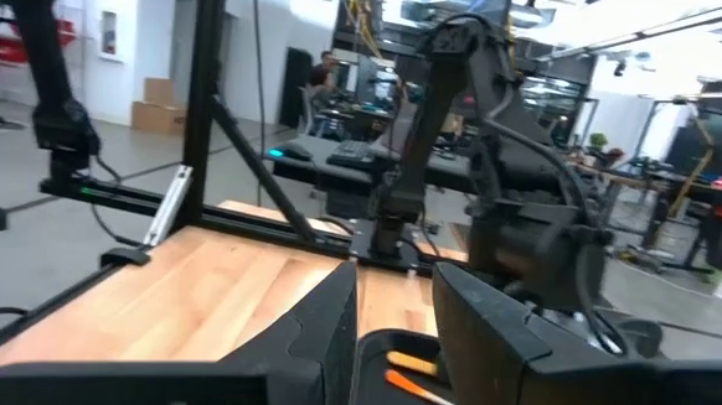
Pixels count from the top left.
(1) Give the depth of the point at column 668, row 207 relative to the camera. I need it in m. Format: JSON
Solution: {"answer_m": 4.294}
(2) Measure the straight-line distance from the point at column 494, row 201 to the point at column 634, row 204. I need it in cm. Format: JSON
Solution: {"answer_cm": 534.6}
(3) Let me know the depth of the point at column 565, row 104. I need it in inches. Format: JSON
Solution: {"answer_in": 209.5}
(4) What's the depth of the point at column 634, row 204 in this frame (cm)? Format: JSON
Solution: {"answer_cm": 469.5}
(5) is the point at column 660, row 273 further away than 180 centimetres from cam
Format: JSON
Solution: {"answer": true}
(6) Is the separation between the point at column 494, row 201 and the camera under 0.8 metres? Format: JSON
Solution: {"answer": true}
